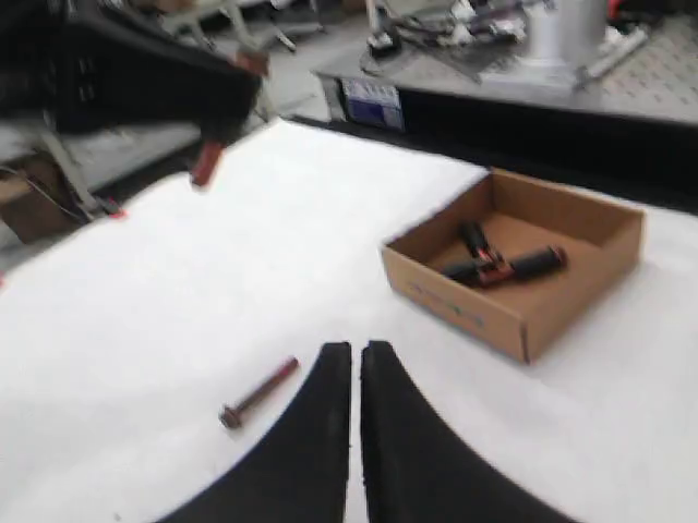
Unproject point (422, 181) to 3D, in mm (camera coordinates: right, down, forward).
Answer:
(79, -66, 623)

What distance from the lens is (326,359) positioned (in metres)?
0.107

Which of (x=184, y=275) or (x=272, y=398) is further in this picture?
(x=184, y=275)

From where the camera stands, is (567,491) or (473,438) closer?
(567,491)

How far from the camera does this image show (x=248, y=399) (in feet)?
1.355

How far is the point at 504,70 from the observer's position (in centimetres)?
67.9

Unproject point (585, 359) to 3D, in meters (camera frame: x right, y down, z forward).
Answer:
(0.163, 0.086, 0.381)

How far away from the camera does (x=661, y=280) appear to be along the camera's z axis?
1.385 ft

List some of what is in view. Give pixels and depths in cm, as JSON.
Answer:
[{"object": "white table", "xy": [165, 283], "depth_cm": 58.2}, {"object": "lone bolt", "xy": [259, 393], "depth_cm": 41.8}]

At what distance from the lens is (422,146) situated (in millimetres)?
742

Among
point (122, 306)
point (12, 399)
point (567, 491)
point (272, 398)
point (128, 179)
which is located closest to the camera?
point (567, 491)

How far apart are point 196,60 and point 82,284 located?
0.504 meters

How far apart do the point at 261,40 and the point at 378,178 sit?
3095 mm

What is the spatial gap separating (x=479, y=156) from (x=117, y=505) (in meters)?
0.533

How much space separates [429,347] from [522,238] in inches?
6.01

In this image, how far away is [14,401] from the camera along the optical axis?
0.488 meters

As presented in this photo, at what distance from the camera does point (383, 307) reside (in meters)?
0.471

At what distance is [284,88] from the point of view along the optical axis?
111.10 inches
